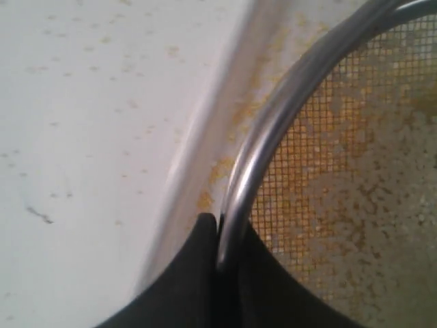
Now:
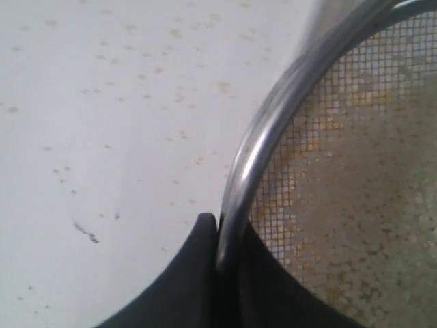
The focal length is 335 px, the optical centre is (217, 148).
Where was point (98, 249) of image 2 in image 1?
[54, 230]
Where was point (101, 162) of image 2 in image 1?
[47, 142]
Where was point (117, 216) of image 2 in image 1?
[69, 195]
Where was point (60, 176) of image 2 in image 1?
[7, 160]
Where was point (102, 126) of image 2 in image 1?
[43, 106]
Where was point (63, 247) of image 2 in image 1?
[19, 230]
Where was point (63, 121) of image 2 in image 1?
[4, 104]
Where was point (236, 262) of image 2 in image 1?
on the gripper
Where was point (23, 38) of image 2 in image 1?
out of view
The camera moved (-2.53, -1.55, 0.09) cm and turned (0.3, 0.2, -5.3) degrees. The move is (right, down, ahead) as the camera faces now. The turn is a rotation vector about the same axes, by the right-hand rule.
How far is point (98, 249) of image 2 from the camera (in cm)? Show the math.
Match in image 1: (54, 230)
Lens distortion: small
With the camera's turn undone = (54, 230) rotated by (-0.3, -0.2, 5.3) degrees = (45, 216)
Parallax in x = 45 - 98 = -53 px
Pixels from centre = 45 - 217 = -172 px
Depth = (focal length * move right - pixels from centre * move ahead) / parallax = (335 * (-2.53) - (-172) * 0.09) / (-53) = (-847.55 - (-15.48)) / (-53) = -832.07 / (-53) = 15.7 cm
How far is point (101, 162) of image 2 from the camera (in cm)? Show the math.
Match in image 1: (47, 142)
Lens distortion: small
With the camera's turn undone = (47, 142) rotated by (-0.3, -0.2, 5.3) degrees = (47, 128)
Parallax in x = 47 - 101 = -54 px
Pixels from centre = 47 - 217 = -170 px
Depth = (focal length * move right - pixels from centre * move ahead) / parallax = (335 * (-2.53) - (-170) * 0.09) / (-54) = (-847.55 - (-15.3)) / (-54) = -832.25 / (-54) = 15.4 cm
